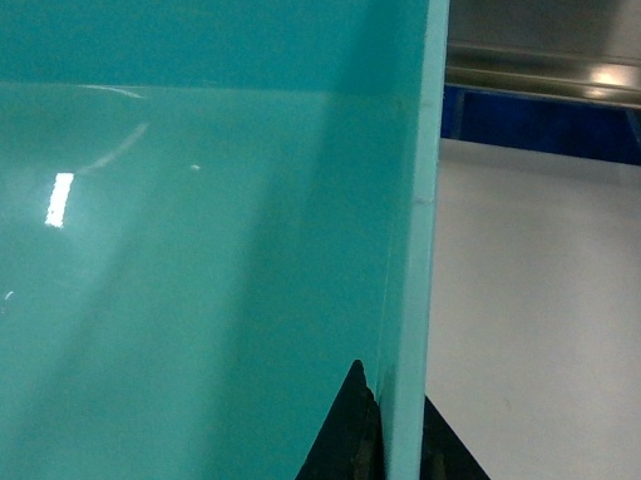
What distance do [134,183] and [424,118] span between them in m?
0.155

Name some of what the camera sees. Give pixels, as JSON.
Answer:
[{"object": "steel rail", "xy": [587, 69]}]

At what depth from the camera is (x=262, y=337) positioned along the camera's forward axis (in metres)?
0.177

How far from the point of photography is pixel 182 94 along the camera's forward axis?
0.218 meters

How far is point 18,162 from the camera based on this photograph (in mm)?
214

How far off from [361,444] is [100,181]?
174 millimetres

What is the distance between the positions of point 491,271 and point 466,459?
0.338 m

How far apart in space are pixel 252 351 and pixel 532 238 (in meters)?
0.306

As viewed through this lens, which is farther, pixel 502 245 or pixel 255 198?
pixel 502 245

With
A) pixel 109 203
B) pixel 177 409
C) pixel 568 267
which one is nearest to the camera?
pixel 177 409

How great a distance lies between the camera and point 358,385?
0.085 metres

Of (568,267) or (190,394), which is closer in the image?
(190,394)

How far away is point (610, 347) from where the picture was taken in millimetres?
350

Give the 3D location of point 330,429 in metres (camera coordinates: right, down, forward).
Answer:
(0.002, 0.029, 0.075)

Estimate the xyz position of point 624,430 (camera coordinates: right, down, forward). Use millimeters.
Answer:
(197, 124, 315)

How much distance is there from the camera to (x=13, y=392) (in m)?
0.179

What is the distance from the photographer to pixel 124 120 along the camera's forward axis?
8.51 inches

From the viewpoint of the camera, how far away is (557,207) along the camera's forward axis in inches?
16.81
